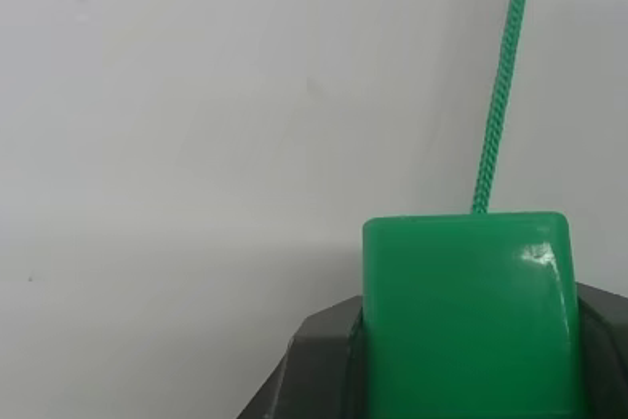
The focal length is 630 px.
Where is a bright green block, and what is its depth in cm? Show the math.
Position in the image: (470, 312)
Edge pixels: (367, 336), (578, 329)
Apparent size = √((578 − 367)² + (336 − 329)²) = 211 px
Actual size ≈ 2.7 cm
Distance = focal length × actual size ÷ apparent size = 630 × 2.7 ÷ 211 = 8.1 cm
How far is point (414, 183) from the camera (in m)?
0.12
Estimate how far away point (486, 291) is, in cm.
8.2
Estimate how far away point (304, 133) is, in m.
0.12
